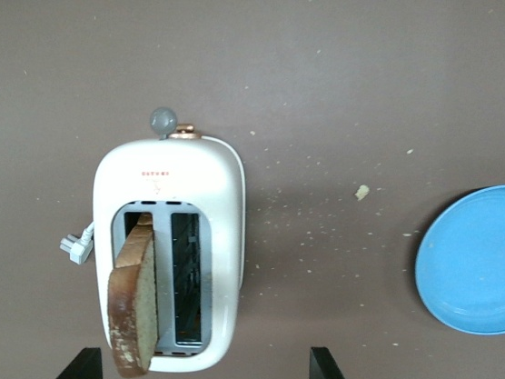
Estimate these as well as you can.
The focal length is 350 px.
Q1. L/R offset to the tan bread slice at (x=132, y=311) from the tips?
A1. Left: 0.058 m

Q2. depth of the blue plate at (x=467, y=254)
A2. 0.453 m

